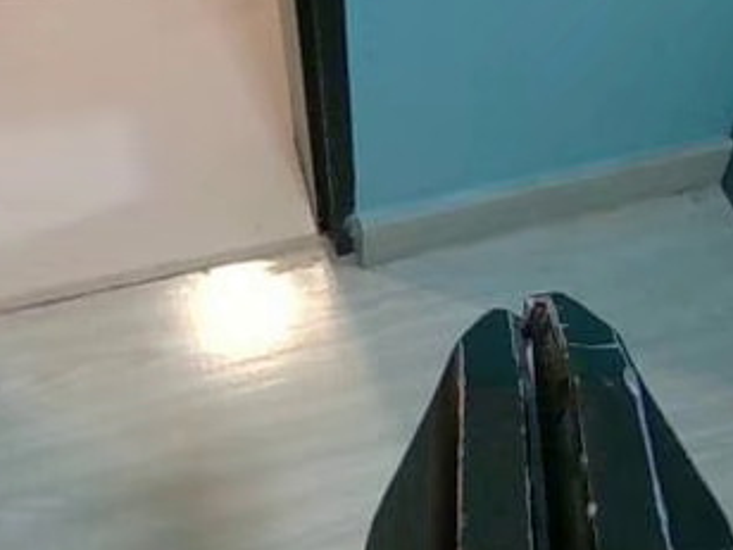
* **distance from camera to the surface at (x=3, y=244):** 103.9cm
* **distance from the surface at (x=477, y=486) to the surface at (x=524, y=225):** 95.0cm
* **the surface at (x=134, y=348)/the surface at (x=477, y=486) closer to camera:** the surface at (x=477, y=486)
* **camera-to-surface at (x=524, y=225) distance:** 101.3cm
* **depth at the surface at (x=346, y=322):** 97.0cm
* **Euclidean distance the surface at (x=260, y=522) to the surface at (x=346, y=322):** 20.3cm
